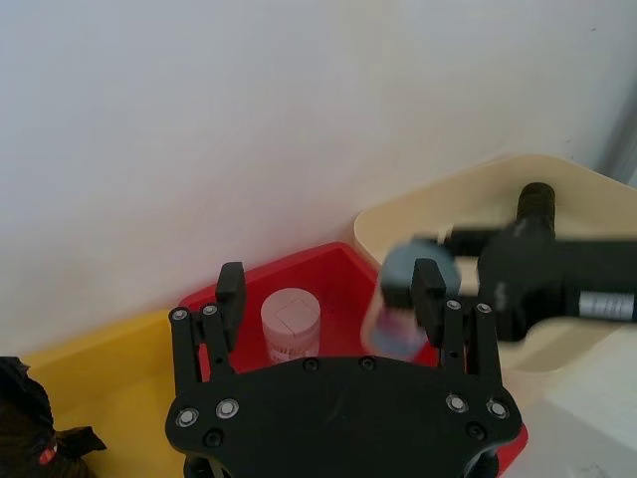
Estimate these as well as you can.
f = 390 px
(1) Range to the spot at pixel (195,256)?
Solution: 36cm
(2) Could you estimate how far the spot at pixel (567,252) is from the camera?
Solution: 19cm
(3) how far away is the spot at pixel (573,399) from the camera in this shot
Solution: 38cm
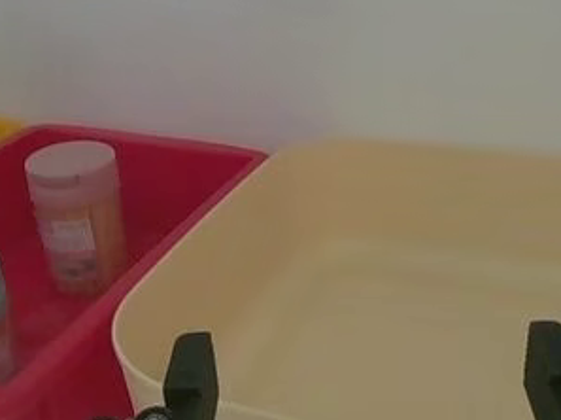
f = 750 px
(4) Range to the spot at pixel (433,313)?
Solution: 42cm
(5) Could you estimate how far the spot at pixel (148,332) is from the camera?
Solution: 32cm
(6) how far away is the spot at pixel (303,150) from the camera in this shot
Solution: 46cm
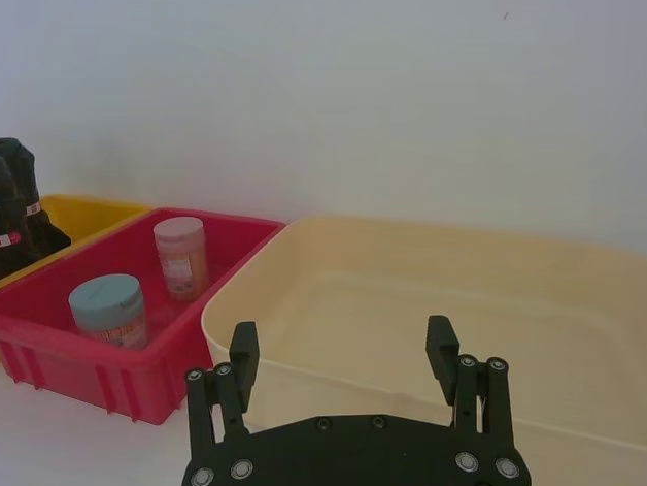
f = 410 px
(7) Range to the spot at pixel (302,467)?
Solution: 10cm
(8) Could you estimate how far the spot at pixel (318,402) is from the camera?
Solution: 25cm
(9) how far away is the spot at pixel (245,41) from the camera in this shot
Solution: 42cm
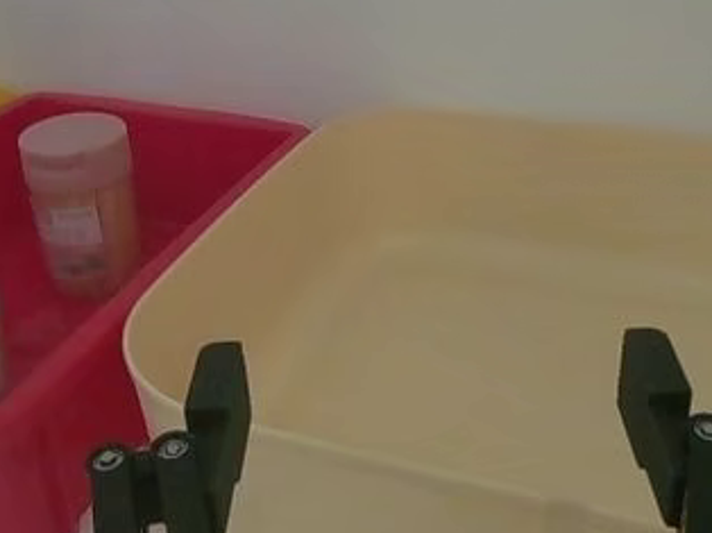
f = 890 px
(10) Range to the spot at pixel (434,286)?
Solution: 45cm
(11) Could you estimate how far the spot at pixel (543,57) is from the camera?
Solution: 43cm
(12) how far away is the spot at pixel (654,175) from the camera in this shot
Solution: 43cm
